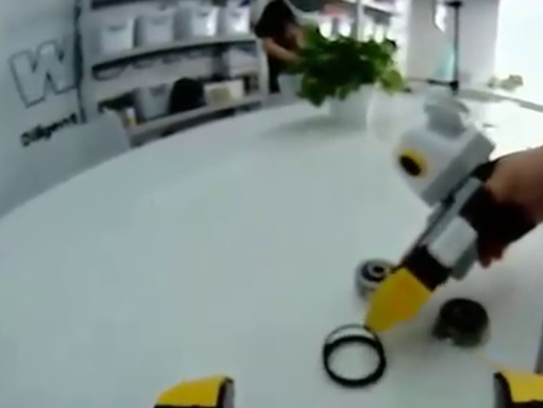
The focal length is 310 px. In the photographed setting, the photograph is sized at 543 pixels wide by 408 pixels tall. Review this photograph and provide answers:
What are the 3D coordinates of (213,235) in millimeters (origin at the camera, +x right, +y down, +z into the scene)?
(-78, 39, 404)

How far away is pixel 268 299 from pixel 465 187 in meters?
0.196

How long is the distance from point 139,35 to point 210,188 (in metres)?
1.882

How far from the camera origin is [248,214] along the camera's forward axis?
17.37 inches

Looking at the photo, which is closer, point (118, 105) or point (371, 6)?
point (118, 105)

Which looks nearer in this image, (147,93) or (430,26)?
(147,93)

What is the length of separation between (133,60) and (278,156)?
7.220 feet

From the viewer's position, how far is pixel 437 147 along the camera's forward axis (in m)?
0.211

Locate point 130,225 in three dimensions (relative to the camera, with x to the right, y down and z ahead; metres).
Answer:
(-0.238, 0.028, 0.481)

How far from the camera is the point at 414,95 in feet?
5.421

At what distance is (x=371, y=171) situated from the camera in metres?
0.535

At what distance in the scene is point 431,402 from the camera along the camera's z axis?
15.3 cm

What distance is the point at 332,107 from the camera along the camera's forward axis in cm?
92.4

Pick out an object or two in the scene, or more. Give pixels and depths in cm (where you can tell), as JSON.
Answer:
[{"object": "ring", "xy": [355, 356]}, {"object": "potted plant", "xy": [345, 69], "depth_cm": 80.0}]

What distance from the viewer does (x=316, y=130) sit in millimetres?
880

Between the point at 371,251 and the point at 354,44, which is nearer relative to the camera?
the point at 371,251

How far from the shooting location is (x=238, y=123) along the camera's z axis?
46.22 inches

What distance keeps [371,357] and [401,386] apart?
0.110 feet
